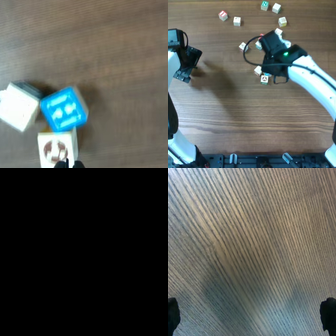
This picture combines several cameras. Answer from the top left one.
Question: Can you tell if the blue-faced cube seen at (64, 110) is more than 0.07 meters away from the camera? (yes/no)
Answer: Yes

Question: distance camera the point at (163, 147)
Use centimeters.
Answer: Approx. 19.9 centimeters

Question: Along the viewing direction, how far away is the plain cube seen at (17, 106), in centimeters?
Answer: Approx. 17.4 centimeters

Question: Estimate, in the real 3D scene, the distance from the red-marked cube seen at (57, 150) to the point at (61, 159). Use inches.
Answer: Approx. 0.3 inches

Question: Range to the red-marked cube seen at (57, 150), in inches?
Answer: Approx. 6.9 inches

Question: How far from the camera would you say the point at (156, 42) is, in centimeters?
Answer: Approx. 19.1 centimeters

